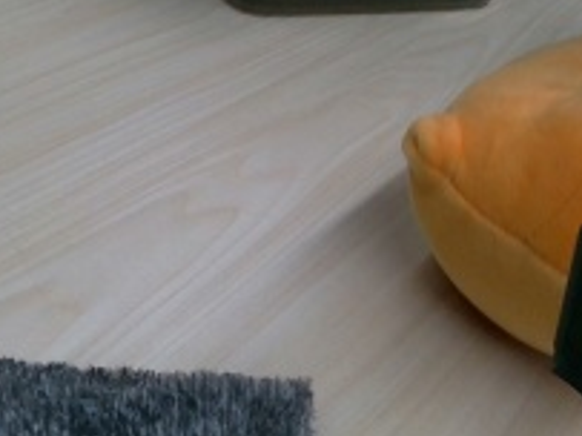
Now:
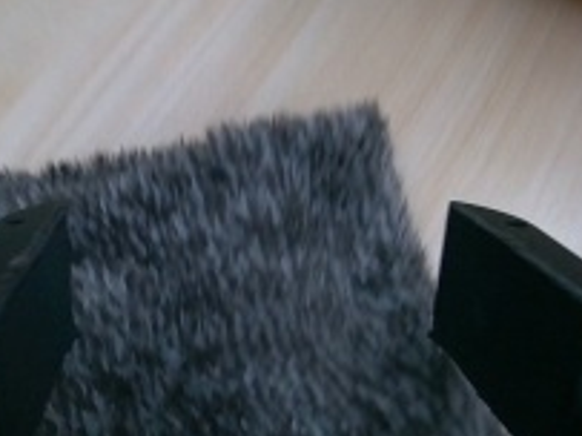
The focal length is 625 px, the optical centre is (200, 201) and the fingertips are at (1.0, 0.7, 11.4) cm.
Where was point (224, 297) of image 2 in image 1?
out of view
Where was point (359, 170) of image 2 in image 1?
[283, 423]
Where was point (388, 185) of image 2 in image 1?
out of view
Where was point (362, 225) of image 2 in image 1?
out of view
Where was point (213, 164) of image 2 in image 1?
[190, 395]
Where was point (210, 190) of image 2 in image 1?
[184, 412]
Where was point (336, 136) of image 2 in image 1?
[272, 397]
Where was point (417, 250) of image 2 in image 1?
out of view
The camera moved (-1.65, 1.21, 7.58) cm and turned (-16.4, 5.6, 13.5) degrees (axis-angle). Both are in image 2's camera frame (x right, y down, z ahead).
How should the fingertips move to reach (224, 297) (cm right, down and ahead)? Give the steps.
Same point in image 1: out of view, so can't triangulate
Estimated depth ≈ 11.0 cm
Right of the camera = (x − centre x) × depth / focal length = (224 − 200) × 11.0 / 625 = 0.4 cm
Down from the camera = (y − centre y) × depth / focal length = (297 − 201) × 11.0 / 625 = 1.7 cm
From the fingertips = (right, down, depth) − fingertips = (0.4, 1.7, 11.0) − (1.0, 0.7, 11.4) = (-0.6, 1.0, -0.4) cm
Between the fingers? yes
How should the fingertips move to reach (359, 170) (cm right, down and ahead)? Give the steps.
Same point in image 1: (283, 423)
Lens distortion: small
With the camera's turn undone = (283, 423) rotated by (16.4, -5.6, -13.5) degrees = (245, 219)
Shift in x = 245 − 359 = -114 px
Pixels from centre = 245 − 200 = 45 px
Depth = (focal length × move right − pixels from centre × move ahead) / shift = (625 × (-1.65) − 45 × 7.58) / (-114) = (-1031.25 − 341.1) / (-114) = -1372.35 / (-114) = 12.0 cm
Right of the camera = (x − centre x) × depth / focal length = (359 − 200) × 12.0 / 625 = 3.1 cm
Down from the camera = (y − centre y) × depth / focal length = (170 − 201) × 12.0 / 625 = -0.6 cm
From the fingertips = (right, down, depth) − fingertips = (3.1, -0.6, 12.0) − (1.0, 0.7, 11.4) = (2.1, -1.3, 0.6) cm
Between the fingers? maybe
